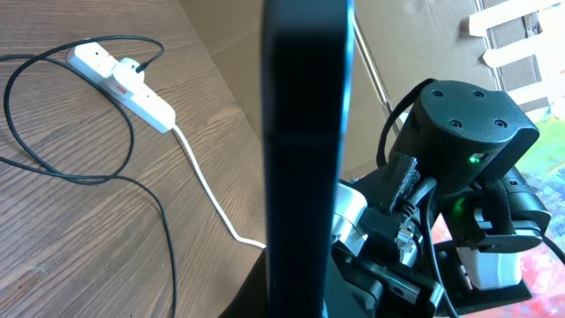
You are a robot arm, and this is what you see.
depth at the point at <448, 31>	799mm
the point at <357, 169> z-depth	1023mm
the point at <149, 209> depth (from camera)	492mm
